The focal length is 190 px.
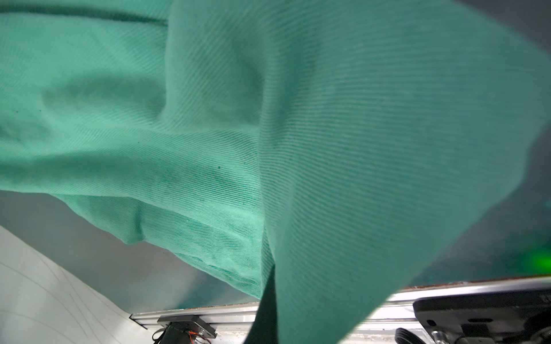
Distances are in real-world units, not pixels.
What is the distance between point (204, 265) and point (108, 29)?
0.184 metres

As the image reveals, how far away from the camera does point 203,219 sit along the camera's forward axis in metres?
0.137

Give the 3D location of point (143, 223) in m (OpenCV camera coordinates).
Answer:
(-0.122, 0.046, 0.175)

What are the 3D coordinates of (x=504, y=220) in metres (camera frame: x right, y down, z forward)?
(0.132, 0.028, 0.112)

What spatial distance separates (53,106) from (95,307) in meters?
0.730

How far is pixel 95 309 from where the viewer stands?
562mm

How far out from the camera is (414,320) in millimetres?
172

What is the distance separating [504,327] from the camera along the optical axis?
0.452 ft

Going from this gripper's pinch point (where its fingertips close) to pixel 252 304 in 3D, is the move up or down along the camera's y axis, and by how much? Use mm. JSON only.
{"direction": "down", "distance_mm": 125}

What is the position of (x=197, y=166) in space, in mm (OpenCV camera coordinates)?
(-52, -2, 124)

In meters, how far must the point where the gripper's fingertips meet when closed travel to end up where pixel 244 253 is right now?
0.070

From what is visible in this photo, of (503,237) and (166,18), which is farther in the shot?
(503,237)

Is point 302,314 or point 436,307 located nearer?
point 302,314

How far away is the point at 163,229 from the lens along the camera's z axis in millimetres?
169

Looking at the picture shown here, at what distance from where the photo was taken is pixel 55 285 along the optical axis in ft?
1.719

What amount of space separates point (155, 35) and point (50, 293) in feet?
2.602

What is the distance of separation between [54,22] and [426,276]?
270 millimetres

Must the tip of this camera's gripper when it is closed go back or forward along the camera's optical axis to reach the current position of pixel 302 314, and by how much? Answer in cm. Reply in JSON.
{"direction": "back", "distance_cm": 3.2}

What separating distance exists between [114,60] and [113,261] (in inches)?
14.01

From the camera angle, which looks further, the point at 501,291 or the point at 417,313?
the point at 417,313

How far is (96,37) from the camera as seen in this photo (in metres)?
0.088

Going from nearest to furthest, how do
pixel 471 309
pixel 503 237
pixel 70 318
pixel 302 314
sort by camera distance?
pixel 302 314 < pixel 503 237 < pixel 471 309 < pixel 70 318

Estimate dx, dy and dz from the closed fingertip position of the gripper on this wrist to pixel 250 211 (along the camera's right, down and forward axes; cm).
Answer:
(-1.8, -2.6, 2.6)

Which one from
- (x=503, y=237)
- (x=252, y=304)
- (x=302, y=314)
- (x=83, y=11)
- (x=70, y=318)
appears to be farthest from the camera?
(x=70, y=318)

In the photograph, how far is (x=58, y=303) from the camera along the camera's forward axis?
52.1 cm

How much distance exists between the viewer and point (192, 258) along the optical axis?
0.615 ft

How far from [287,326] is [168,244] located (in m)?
0.149
